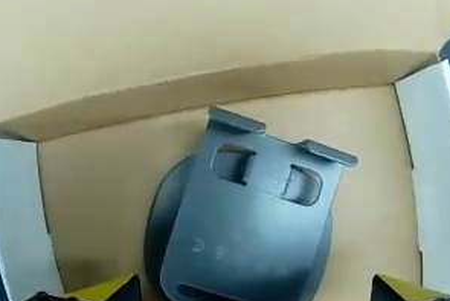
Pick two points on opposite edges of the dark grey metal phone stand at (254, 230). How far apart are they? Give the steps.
Real size ≈ 8.4 cm
Edges: (156, 196), (326, 256)
Apparent size = √((326 - 156)² + (256 - 196)²) = 180 px
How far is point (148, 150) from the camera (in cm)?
14.3
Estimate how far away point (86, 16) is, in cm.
9.1
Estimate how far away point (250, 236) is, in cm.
12.7
